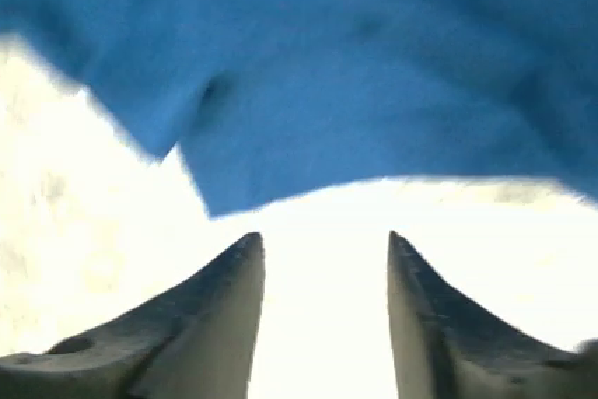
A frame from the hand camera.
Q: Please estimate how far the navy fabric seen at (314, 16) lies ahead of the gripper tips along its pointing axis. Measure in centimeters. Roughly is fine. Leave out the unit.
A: 8
